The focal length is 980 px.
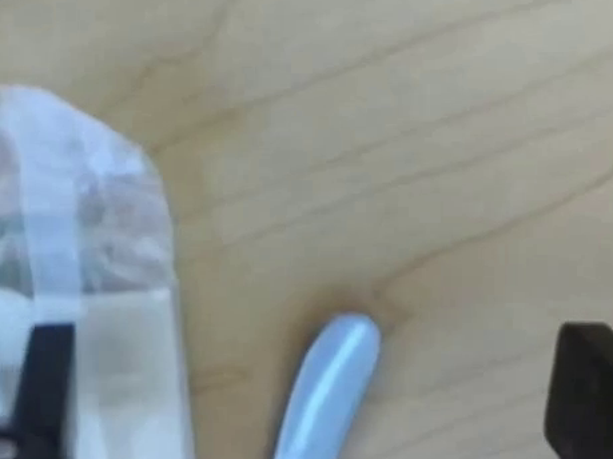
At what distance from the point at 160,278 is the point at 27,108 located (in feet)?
0.122

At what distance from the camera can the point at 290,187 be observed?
0.169 m

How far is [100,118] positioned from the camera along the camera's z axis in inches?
6.16

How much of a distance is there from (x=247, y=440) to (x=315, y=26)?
0.254ft

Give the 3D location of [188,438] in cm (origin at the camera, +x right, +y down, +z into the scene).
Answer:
(-2.2, 3.9, 17.9)

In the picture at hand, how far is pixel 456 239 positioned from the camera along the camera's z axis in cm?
18.0

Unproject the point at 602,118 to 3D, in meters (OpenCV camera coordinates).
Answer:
(0.049, -0.019, 0.179)

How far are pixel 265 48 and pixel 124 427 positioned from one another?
7.1 cm

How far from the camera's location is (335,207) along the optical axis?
172 mm

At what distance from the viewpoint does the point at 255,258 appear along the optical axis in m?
0.172

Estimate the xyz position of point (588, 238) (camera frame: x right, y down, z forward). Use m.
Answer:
(0.049, 0.002, 0.186)

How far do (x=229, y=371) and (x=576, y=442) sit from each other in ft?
0.191

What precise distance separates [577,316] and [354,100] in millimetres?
61

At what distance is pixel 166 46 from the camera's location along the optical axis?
0.155 metres

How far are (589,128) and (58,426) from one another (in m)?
0.105

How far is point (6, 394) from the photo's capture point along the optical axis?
0.163 meters

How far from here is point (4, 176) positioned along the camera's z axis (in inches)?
6.04

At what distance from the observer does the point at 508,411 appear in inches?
7.71
